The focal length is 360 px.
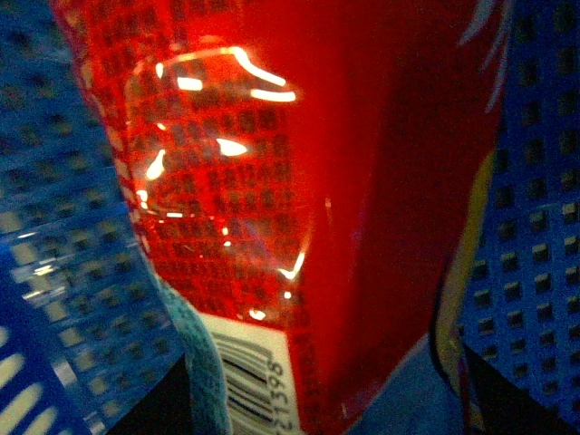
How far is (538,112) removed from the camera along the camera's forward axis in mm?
109

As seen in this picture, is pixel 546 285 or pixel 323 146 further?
pixel 546 285

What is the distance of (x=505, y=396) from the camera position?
0.064 meters

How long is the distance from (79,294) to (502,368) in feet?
0.511

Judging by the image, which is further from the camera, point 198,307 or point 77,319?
point 77,319

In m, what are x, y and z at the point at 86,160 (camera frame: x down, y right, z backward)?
(-0.018, -0.061, -0.107)

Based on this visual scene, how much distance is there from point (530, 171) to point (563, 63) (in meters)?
0.032

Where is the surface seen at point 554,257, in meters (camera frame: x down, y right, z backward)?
(0.013, 0.093, -0.125)

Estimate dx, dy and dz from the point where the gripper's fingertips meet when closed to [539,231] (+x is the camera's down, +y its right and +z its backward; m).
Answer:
(-0.019, 0.077, -0.022)

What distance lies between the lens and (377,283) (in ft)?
0.201

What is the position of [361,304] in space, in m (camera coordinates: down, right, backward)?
(0.014, 0.012, -0.060)

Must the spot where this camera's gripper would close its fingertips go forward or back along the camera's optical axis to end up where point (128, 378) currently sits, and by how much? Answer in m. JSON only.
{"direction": "forward", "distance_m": 0.030}

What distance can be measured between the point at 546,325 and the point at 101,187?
16.3cm

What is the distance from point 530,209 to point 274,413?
0.108 meters

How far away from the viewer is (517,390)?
66 mm

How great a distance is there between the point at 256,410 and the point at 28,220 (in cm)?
9.6

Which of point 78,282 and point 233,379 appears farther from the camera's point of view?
point 78,282

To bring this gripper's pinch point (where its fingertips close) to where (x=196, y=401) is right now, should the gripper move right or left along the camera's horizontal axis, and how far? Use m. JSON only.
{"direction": "left", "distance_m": 0.024}

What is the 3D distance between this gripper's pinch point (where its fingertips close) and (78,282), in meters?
0.081

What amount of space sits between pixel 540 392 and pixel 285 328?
13.6 centimetres

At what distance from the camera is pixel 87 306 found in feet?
0.401

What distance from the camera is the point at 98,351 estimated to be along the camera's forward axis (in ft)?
0.416

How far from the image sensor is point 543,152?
11.4 centimetres

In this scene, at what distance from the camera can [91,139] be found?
105 millimetres

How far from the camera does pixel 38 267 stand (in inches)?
4.59
